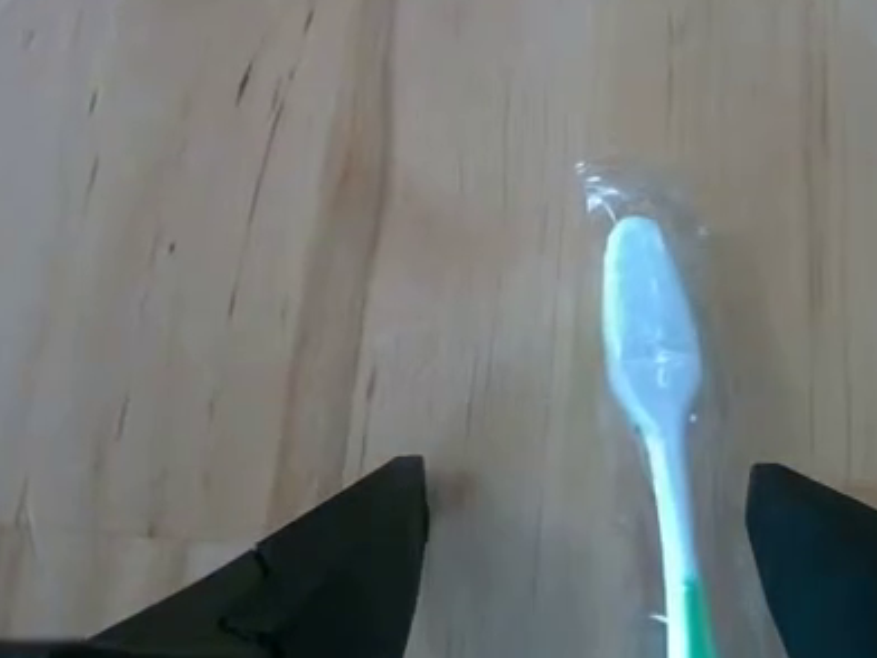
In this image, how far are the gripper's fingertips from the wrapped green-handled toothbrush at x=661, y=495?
1.2 centimetres

